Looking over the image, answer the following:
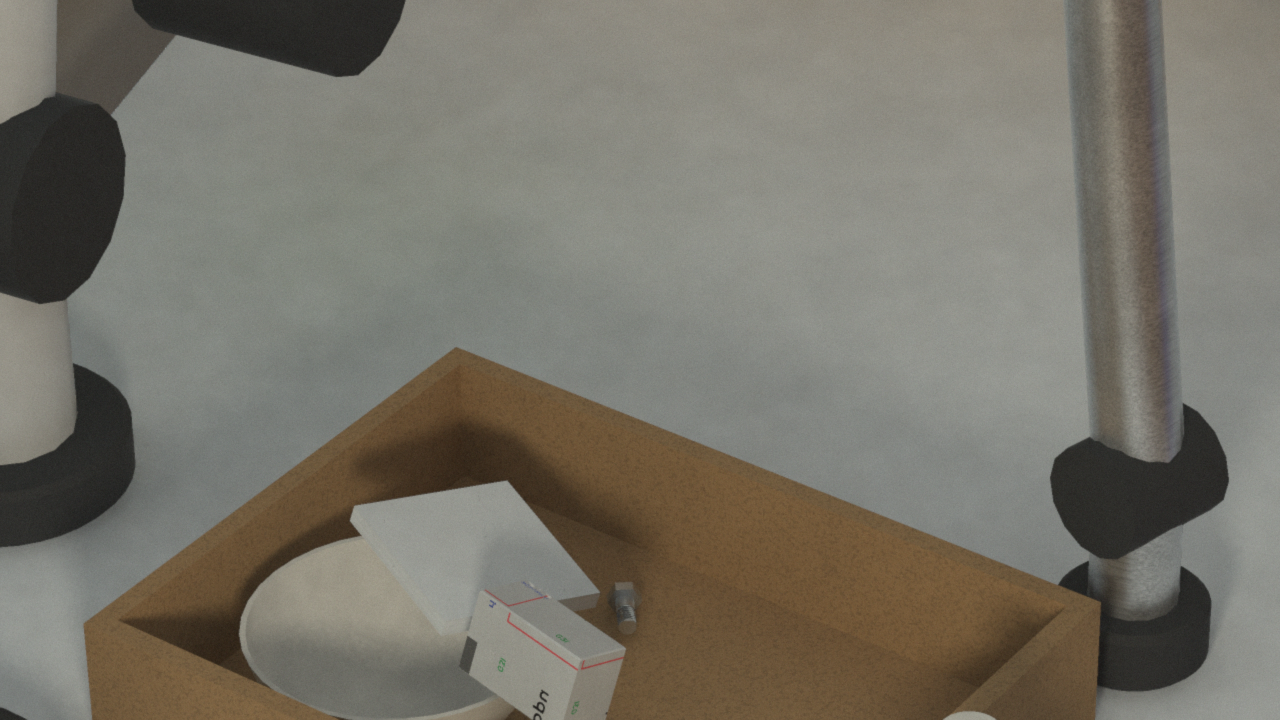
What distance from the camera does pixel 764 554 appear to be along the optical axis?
2540mm

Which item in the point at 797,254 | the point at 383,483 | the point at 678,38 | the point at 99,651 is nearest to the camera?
the point at 99,651

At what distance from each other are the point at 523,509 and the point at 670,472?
0.091m

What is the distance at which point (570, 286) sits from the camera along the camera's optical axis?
281.3cm

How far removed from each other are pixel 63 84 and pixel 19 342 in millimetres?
591

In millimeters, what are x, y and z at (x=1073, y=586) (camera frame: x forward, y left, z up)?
(2508, -220, -115)

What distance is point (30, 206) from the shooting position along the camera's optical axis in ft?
8.207

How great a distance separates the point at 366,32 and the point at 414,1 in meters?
0.461

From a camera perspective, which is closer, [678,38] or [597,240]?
[597,240]

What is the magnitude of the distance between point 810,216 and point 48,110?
0.541 m

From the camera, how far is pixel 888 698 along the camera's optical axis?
2484 millimetres

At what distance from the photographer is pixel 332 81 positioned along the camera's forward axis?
3008mm

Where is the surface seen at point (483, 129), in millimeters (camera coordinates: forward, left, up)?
(2959, 94, 138)

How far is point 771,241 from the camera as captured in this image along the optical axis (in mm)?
2850

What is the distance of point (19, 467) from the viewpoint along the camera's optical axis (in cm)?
260.7

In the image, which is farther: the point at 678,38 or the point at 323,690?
the point at 678,38

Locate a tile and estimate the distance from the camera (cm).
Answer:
[469, 550], 246.5 cm

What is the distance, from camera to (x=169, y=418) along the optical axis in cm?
270.6
